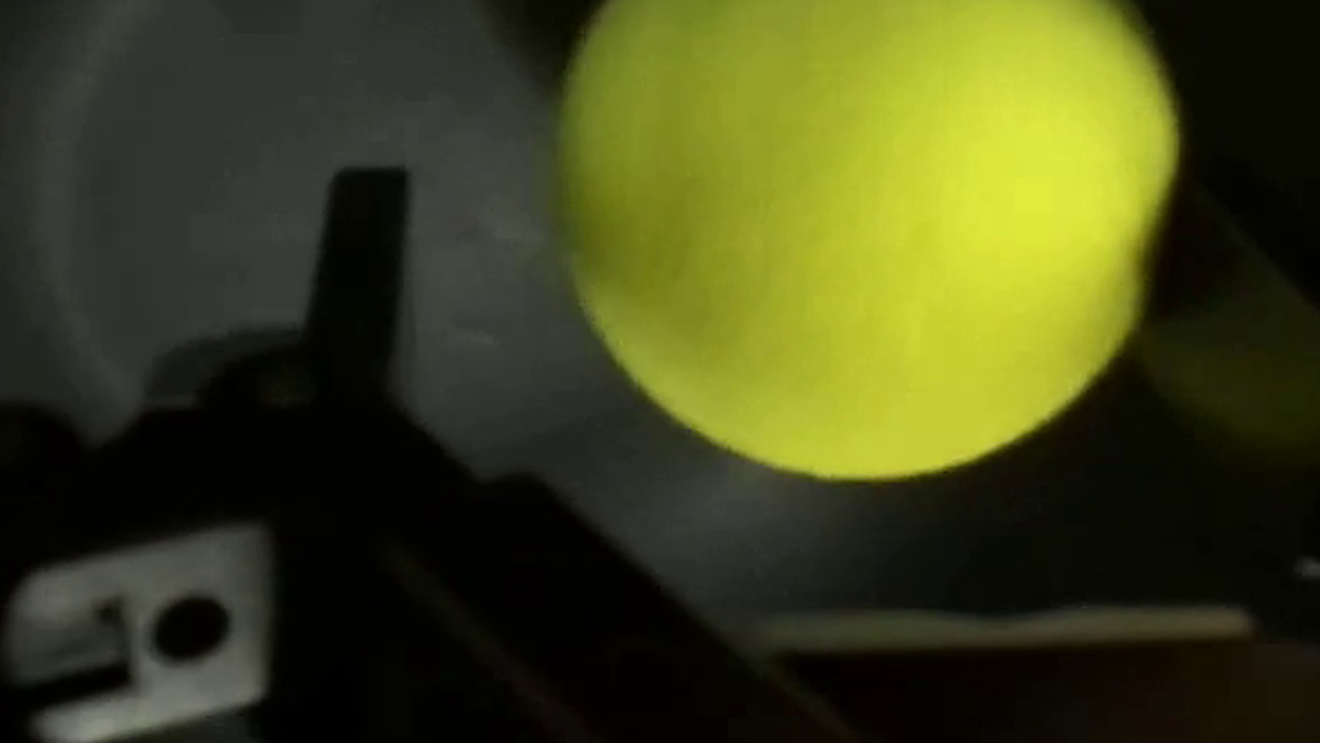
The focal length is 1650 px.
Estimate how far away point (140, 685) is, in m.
0.11
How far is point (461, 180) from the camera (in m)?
0.20
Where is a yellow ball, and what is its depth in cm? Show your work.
Pixel: (876, 176)
Endpoints: (557, 172), (1177, 172)
Span in pixels = 1177 − 557 = 620 px
Real span ≈ 5.8 cm
Distance from the camera = focal length × real span ÷ span in pixels = 1650 × 5.8 ÷ 620 = 15.4 cm
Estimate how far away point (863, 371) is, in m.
0.15
